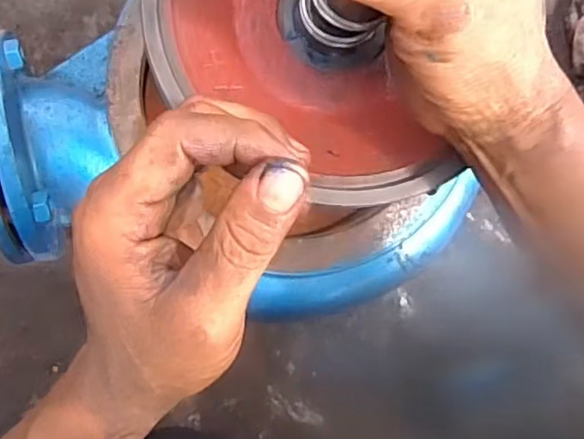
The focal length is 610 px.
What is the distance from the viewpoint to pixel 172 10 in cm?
30.7

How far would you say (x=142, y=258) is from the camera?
0.22 meters

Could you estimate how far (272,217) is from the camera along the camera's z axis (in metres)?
0.21

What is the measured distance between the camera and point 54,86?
0.50 metres

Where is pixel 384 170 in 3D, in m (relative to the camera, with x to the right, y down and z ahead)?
(0.044, -0.026, 0.330)

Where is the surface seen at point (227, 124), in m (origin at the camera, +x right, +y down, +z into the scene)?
(-0.024, -0.034, 0.214)

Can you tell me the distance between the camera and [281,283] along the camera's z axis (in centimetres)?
50.7

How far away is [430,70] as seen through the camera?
24.6 centimetres

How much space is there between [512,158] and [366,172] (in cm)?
7.3

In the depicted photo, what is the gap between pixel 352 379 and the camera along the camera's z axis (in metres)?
0.74

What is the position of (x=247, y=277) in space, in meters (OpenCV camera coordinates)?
(-0.017, 0.020, 0.218)

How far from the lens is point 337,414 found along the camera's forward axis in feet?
2.41

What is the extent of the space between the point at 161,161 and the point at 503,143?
5.87 inches

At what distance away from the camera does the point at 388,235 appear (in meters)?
0.52

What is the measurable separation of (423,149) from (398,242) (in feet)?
0.66
